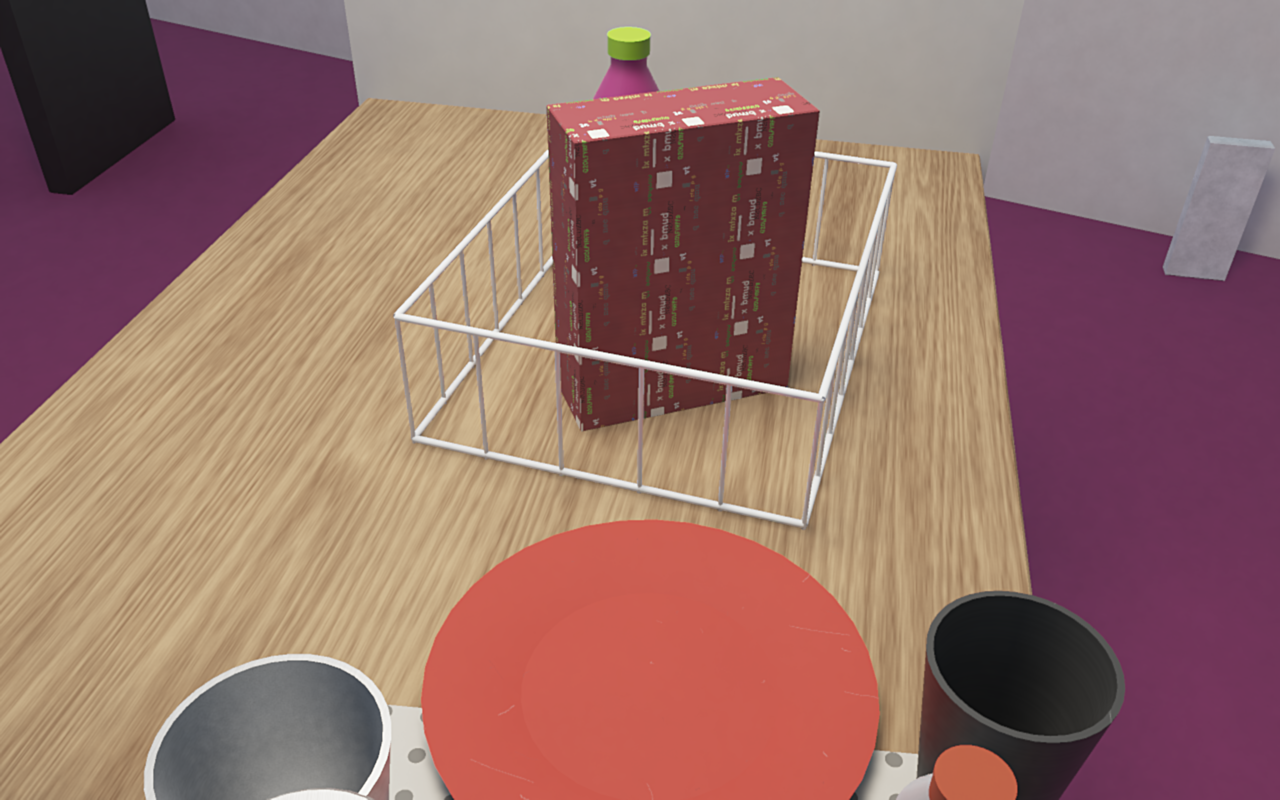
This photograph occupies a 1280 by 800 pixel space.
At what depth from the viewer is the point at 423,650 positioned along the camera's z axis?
1.947ft

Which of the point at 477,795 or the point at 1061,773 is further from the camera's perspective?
the point at 477,795

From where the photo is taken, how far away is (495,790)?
51.1 centimetres

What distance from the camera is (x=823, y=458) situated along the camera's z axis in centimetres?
72.0

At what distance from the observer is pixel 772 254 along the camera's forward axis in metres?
0.715

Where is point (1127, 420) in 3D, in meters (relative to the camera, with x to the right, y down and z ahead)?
(0.981, 0.041, 2.207)

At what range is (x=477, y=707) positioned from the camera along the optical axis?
0.550 m

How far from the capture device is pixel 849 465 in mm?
723

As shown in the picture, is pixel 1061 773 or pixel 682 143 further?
pixel 682 143

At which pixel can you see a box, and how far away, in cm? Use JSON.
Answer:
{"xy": [677, 241], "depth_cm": 68.4}

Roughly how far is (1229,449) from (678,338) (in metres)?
1.806

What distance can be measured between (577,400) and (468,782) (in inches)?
11.44

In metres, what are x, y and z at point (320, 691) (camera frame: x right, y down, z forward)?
(-0.136, 0.124, 0.466)

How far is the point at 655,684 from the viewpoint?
1.877ft

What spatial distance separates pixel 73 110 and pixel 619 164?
109.18 inches

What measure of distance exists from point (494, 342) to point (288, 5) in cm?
340.9

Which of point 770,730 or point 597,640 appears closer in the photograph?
point 770,730

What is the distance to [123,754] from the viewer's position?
0.539 metres
